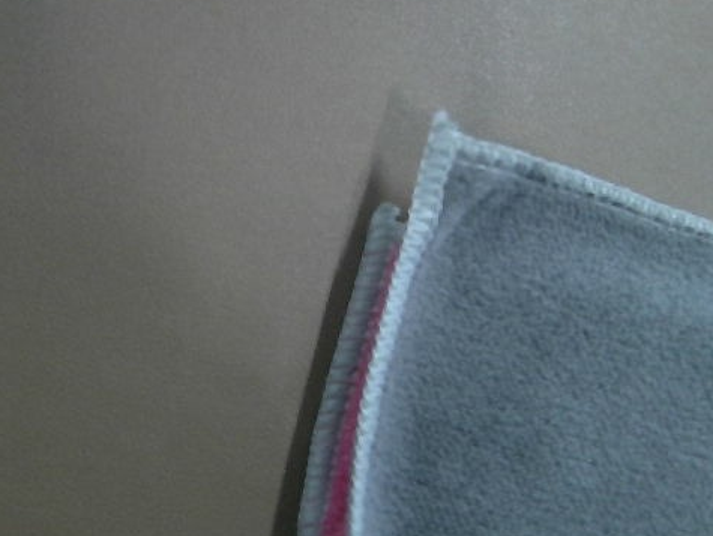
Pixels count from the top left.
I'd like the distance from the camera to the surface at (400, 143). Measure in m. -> The depth is 0.165 m.
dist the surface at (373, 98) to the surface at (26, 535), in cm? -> Roughly 12.3 cm in a straight line.
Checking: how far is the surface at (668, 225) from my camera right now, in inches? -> 7.0 in or so.
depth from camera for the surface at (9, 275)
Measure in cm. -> About 14.4 cm.
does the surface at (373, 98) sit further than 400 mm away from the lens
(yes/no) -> no
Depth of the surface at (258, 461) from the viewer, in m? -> 0.154 m or so.
